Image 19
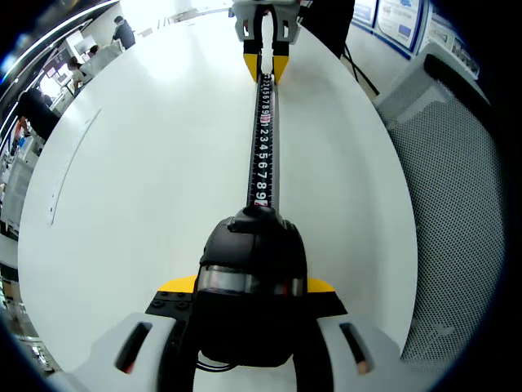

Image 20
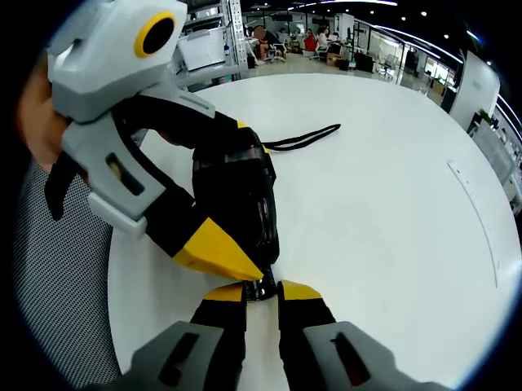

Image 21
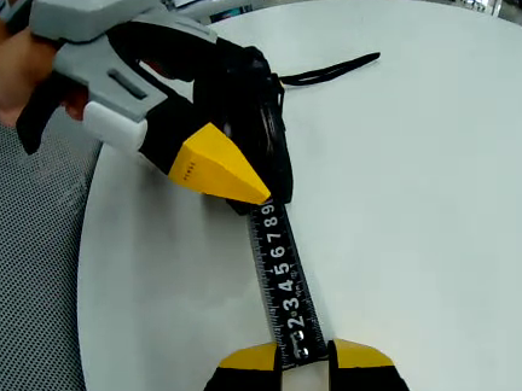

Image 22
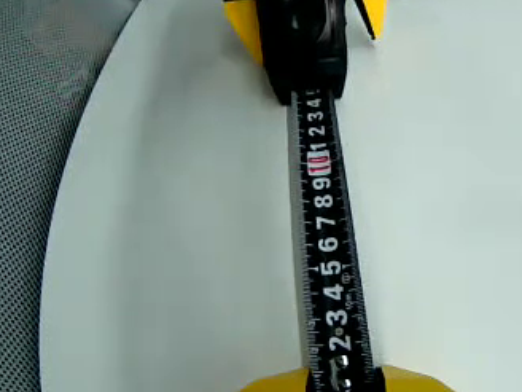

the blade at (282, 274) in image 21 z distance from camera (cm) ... 13
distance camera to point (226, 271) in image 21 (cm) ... 15
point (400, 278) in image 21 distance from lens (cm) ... 12
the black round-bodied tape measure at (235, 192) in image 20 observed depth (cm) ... 9
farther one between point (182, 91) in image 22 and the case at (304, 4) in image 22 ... point (182, 91) in image 22
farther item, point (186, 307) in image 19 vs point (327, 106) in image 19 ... point (327, 106) in image 19
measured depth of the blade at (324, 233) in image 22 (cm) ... 14
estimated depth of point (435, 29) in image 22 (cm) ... 20
